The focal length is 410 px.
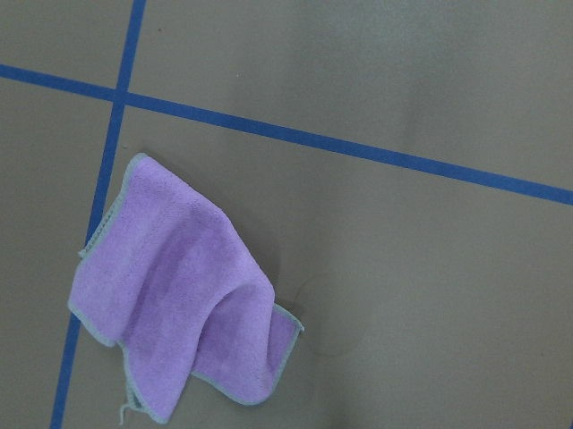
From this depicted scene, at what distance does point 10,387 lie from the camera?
35.6 centimetres

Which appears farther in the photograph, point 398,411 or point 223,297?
point 398,411

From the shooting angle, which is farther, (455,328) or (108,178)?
(108,178)

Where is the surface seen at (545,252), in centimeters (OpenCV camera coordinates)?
(19.1, 2.9, 30.6)

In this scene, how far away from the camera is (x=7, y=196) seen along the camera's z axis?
345mm

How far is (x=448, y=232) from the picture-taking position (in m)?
0.312

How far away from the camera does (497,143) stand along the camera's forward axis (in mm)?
304

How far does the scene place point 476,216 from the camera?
1.013ft

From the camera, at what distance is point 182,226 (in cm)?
31.4

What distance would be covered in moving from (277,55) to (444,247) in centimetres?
19.2

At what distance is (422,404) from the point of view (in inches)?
12.68

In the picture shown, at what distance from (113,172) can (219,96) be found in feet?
0.350

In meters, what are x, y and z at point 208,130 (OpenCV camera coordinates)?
(-0.062, -0.065, 0.325)

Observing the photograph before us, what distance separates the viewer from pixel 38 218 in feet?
1.129

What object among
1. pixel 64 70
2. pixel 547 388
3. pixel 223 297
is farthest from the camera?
pixel 64 70

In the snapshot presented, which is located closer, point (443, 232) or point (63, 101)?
point (443, 232)

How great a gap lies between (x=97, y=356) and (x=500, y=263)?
33.2 cm

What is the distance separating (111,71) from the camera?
1.079ft

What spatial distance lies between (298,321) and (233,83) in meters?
0.191

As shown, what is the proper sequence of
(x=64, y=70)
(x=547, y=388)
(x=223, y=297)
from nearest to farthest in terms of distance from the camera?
(x=223, y=297), (x=547, y=388), (x=64, y=70)

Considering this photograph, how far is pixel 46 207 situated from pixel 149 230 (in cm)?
10.1

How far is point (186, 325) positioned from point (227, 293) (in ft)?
0.133

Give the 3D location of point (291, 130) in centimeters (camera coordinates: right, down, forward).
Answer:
(0.3, -6.3, 31.8)
